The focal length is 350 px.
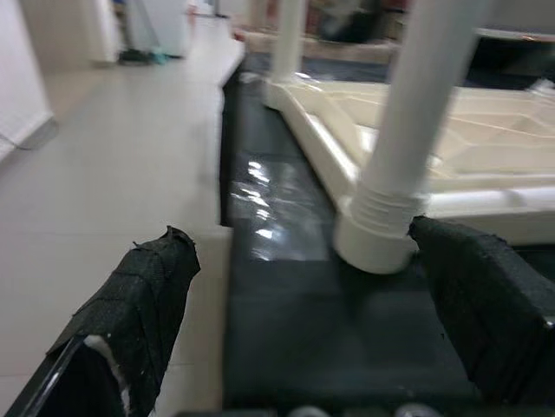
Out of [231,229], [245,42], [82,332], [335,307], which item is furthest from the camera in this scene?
[245,42]

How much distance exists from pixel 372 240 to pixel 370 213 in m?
0.019

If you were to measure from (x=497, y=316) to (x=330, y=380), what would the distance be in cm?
13.7

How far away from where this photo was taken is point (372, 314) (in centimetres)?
21.9

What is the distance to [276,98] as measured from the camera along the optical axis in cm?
49.2

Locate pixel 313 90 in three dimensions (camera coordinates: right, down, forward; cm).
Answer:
(4.3, -15.8, 49.1)

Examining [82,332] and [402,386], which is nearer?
[82,332]

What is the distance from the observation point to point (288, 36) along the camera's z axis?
0.471 meters

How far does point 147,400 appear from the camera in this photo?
7.3 cm

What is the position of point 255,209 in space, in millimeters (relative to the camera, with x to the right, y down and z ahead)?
(-23, 5, 302)

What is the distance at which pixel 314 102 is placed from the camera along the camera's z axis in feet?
1.609

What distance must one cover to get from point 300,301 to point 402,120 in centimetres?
12.6

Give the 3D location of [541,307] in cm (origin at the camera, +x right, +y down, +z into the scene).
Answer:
(4.5, 1.8, 6.0)

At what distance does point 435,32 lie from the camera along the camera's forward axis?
0.172m

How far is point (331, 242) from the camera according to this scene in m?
0.274

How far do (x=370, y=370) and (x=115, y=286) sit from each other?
0.532ft

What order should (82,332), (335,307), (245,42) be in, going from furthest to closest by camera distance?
(245,42) > (335,307) > (82,332)

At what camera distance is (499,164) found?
0.379 m

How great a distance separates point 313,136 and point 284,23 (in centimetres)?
19.1

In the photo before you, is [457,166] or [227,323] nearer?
[227,323]

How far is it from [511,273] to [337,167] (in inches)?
9.92

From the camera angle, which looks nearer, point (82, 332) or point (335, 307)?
point (82, 332)

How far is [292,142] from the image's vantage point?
0.419m
